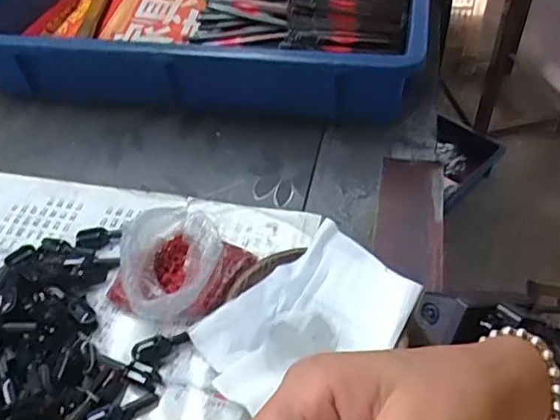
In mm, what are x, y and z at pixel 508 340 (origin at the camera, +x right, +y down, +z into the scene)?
(106, 60, 263)

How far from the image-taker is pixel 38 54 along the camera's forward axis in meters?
0.501

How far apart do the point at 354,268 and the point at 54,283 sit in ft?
0.677

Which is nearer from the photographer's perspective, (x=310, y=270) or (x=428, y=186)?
(x=310, y=270)

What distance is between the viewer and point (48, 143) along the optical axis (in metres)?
0.516

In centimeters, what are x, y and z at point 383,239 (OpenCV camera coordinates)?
(7.6, 2.1, 41.2)

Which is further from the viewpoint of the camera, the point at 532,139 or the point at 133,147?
the point at 532,139

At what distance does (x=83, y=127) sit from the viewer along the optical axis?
520 millimetres

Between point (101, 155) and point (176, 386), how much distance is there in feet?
0.774

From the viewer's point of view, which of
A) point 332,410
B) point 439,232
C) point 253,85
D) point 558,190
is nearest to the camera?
point 332,410

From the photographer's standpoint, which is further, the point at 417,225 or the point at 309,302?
the point at 417,225

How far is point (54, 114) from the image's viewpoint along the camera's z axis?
54.0 cm

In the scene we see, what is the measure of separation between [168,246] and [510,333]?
0.240m

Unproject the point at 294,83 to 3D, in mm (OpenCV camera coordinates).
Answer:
(12, -102, 450)

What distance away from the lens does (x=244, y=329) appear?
0.356 m

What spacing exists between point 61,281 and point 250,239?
13.5 centimetres

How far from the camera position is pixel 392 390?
8.07 inches

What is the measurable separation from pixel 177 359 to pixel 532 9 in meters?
1.120

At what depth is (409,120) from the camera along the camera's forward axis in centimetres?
48.6

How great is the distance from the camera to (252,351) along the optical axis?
349 millimetres

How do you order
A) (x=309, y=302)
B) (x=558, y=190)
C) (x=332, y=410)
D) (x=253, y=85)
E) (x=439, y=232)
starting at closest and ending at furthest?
(x=332, y=410), (x=309, y=302), (x=439, y=232), (x=253, y=85), (x=558, y=190)

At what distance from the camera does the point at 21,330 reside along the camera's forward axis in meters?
0.355

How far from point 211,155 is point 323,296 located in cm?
18.5
